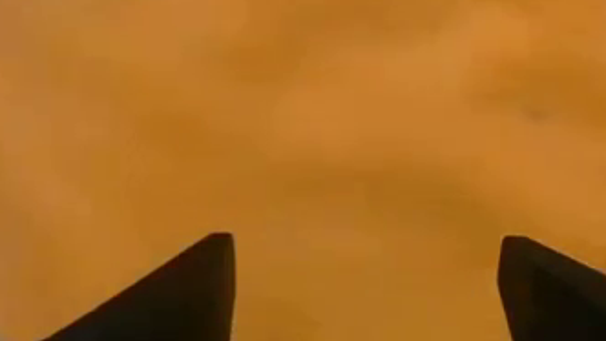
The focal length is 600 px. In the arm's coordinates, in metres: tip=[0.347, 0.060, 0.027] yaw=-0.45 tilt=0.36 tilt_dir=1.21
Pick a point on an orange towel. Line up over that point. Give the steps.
Orange towel: pixel (351, 46)
Going straight down, the gripper lands at: (375, 234)
Gap right in the picture ≈ -0.007 m
Gap up in the picture ≈ 0.047 m
Picture right, in the arm's axes = (cos(yaw), sin(yaw)) = (cos(-0.45), sin(-0.45)) = (0.900, -0.435)
Picture up, in the arm's axes = (-sin(yaw), cos(yaw)) = (0.435, 0.900)
Move = gap right × picture right + gap up × picture up = -0.007 × (0.900, -0.435) + 0.047 × (0.435, 0.900) = (0.014, 0.045) m
New position = tip + move = (0.347, 0.060) + (0.014, 0.045) = (0.361, 0.105) m
Distance to move = √(0.014² + 0.045²) = 0.047 m
Lined up before the move (within 0.02 m)? 0.047 ≥ 0.02, so no
